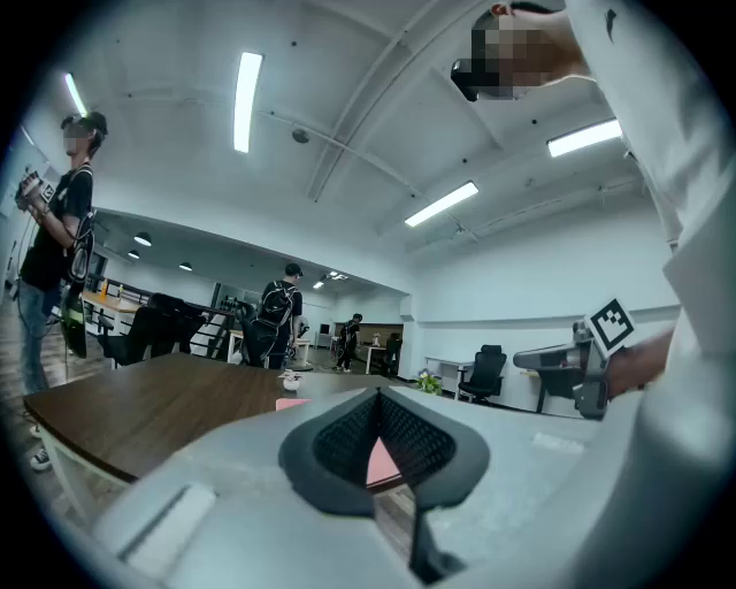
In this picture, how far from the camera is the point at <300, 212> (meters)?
It's 2.86 m away.
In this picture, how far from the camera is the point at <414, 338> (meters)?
It's 3.83 m away.
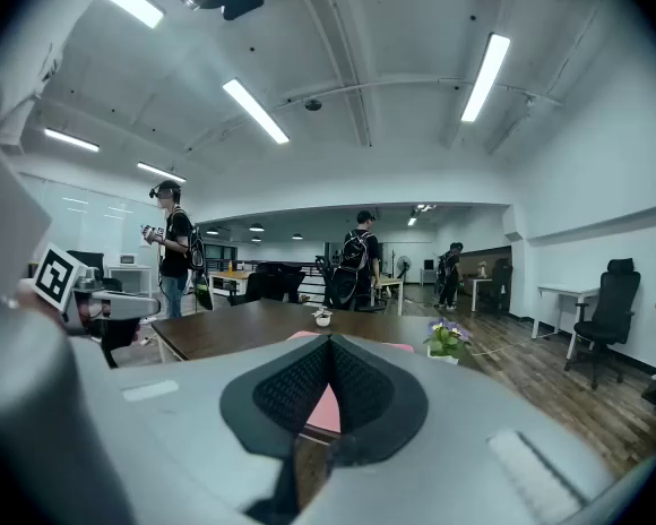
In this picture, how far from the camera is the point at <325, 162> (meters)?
It's 3.10 m away.
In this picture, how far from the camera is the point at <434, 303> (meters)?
It's 3.83 m away.
